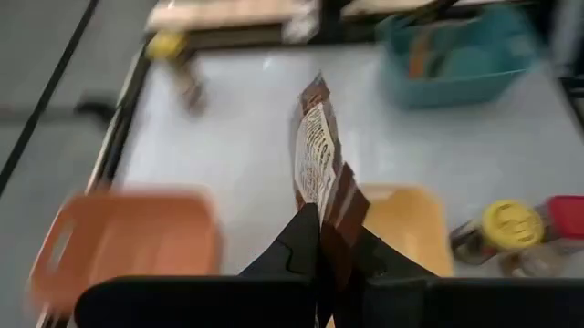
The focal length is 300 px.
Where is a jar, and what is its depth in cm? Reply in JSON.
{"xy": [507, 230], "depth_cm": 28.0}
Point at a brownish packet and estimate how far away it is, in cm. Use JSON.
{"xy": [348, 208], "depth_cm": 7.1}
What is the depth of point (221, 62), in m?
0.575
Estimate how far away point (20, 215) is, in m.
1.433
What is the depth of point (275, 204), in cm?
43.0
